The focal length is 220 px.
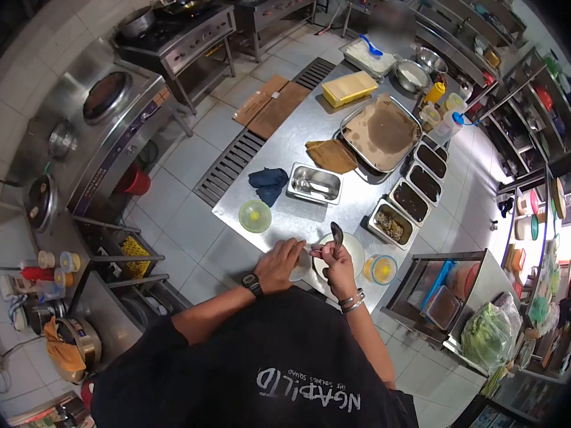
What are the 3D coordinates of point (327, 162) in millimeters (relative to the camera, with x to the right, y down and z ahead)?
(155, -188, 782)

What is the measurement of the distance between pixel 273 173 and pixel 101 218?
1.427 m

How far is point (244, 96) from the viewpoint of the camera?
1631 mm

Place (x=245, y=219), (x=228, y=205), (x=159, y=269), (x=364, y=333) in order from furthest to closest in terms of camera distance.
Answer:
1. (x=159, y=269)
2. (x=228, y=205)
3. (x=245, y=219)
4. (x=364, y=333)

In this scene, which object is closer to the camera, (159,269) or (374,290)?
(374,290)

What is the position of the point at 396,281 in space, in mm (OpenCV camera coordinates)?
(826, 494, 1426)

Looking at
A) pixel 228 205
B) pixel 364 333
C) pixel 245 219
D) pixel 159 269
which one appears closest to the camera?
pixel 364 333

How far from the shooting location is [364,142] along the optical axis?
0.803m

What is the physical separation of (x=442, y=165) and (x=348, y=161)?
1.336ft

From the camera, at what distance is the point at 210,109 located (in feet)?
5.280

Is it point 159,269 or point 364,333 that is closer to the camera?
point 364,333

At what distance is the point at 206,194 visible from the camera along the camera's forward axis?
1519mm

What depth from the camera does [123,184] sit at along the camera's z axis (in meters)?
1.170

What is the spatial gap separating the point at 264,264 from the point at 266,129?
1.363 meters

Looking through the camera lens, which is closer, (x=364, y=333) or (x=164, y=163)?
(x=364, y=333)

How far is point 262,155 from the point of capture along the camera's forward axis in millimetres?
787

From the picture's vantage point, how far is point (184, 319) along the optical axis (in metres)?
0.395

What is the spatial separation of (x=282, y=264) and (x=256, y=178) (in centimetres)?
35.6

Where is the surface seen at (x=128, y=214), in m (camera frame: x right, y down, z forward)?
(-1.239, 0.000, 1.411)

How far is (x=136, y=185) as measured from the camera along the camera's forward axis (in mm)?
1315

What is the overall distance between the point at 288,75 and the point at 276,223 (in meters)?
1.540

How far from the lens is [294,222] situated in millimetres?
750

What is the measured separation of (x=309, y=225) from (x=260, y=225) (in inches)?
6.58
